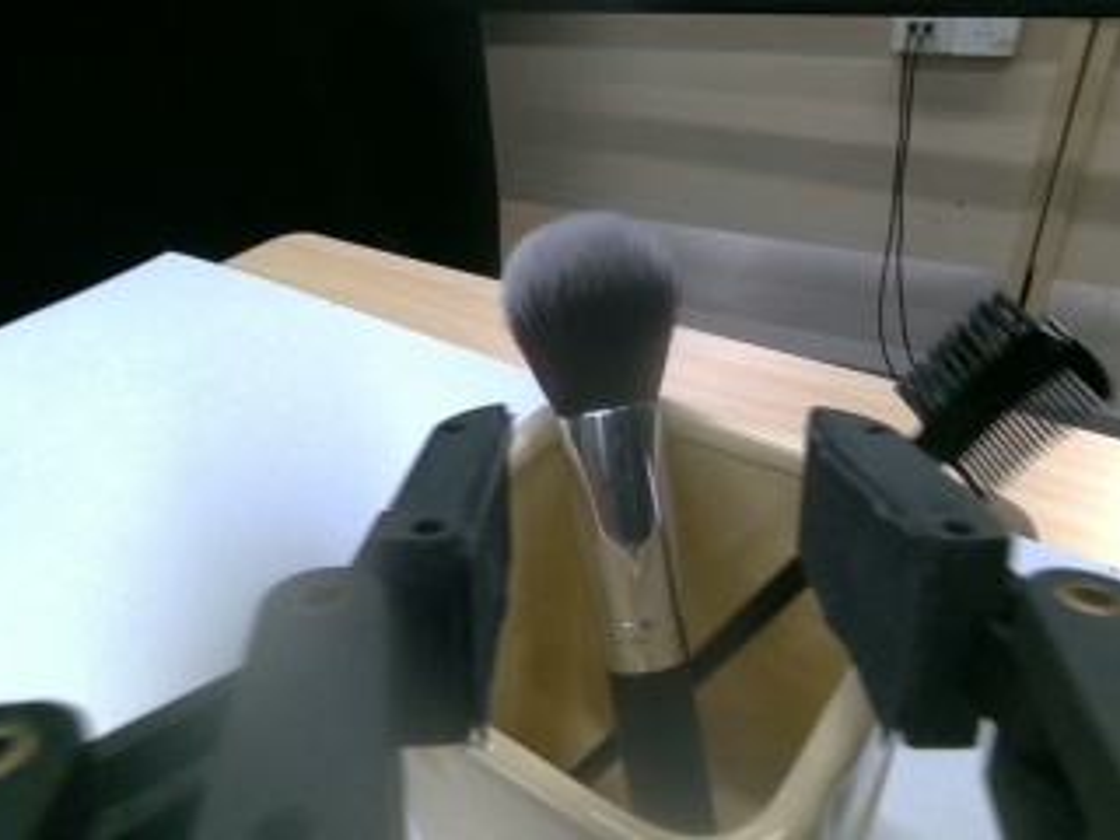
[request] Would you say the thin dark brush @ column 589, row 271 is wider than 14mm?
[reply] yep
